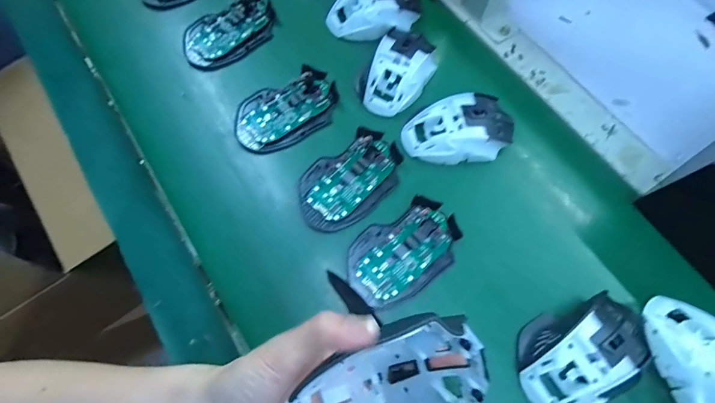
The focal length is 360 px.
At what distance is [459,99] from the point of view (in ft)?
1.204

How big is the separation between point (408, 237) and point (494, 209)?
10.0cm

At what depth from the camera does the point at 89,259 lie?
1.524 ft

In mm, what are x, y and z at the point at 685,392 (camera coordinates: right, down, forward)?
(253, 147, 280)

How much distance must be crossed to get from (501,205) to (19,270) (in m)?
0.535

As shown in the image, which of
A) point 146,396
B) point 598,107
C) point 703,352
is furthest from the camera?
point 598,107

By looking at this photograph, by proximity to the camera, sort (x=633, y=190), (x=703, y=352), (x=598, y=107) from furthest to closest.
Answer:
(x=598, y=107), (x=633, y=190), (x=703, y=352)

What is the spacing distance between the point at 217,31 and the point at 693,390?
21.78 inches

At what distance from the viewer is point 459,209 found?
36.4cm

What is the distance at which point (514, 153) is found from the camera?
1.255 ft

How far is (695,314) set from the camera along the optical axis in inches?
11.91

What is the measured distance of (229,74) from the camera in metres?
0.406

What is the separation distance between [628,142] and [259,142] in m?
0.395

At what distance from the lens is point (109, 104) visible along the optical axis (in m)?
0.388

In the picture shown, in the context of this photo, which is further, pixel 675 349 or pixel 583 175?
pixel 583 175

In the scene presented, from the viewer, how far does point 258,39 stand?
0.416 m

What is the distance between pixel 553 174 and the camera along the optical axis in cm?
37.7

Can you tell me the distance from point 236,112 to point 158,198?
4.57 inches

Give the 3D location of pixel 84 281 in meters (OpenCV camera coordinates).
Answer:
(-0.373, 0.109, 0.494)

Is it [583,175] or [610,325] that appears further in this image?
[583,175]

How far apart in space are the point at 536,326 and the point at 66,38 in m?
0.563

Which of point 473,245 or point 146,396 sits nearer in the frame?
point 146,396

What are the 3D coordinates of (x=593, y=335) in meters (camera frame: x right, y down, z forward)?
(0.187, 0.106, 0.287)
